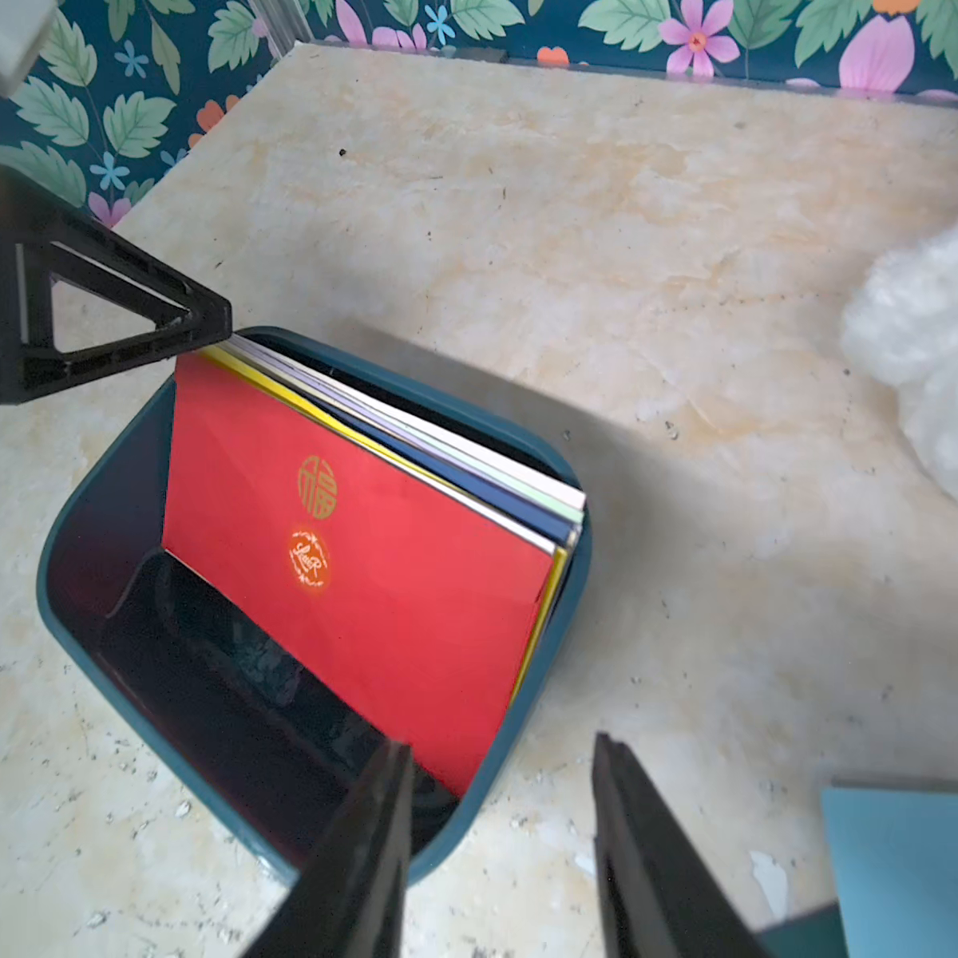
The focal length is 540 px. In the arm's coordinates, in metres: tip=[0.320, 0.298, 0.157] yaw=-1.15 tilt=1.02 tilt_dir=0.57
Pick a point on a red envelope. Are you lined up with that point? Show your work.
Red envelope: at (358, 596)
Where the gripper would land if it went straight down: (571, 798)
Error right in the picture ≈ -0.076 m
Error up in the picture ≈ 0.066 m
Picture right, in the arm's axes = (cos(yaw), sin(yaw)) = (cos(-1.15), sin(-1.15)) = (0.408, -0.913)
Picture up, in the arm's axes = (-sin(yaw), cos(yaw)) = (0.913, 0.408)
Move = error right × picture right + error up × picture up = -0.076 × (0.408, -0.913) + 0.066 × (0.913, 0.408) = (0.029, 0.096) m
Goal = tip + move = (0.320, 0.298) + (0.029, 0.096) = (0.349, 0.394) m
Length of the move = √(0.029² + 0.096²) = 0.100 m
Lined up (within 0.02 m)? 0.100 ≥ 0.02, so no
